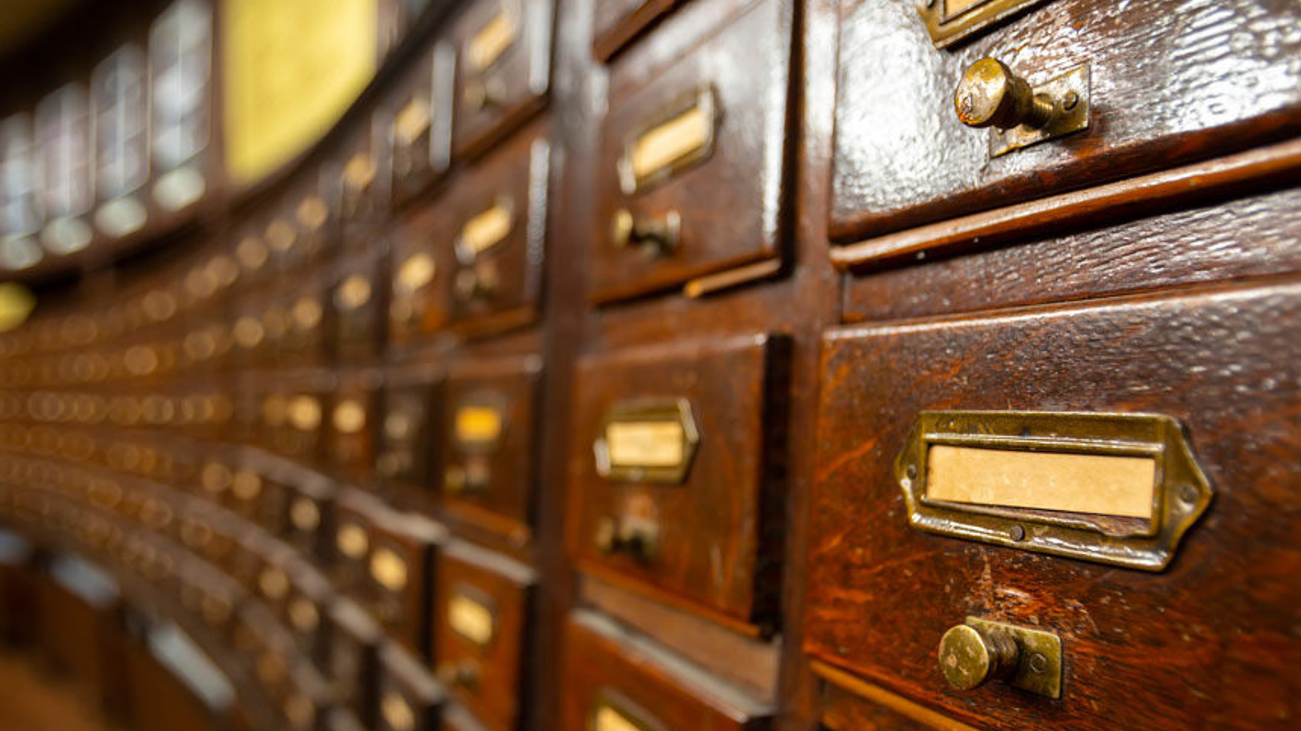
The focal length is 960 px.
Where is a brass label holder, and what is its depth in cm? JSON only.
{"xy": [1056, 483], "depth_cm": 20.6}
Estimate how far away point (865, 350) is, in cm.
25.8
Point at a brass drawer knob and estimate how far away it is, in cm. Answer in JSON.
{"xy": [1000, 657], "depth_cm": 20.9}
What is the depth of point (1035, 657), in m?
0.210
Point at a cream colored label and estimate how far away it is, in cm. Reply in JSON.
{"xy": [1042, 480], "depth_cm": 20.9}
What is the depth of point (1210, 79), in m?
0.186
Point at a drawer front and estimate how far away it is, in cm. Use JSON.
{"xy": [1183, 545], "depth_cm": 18.3}
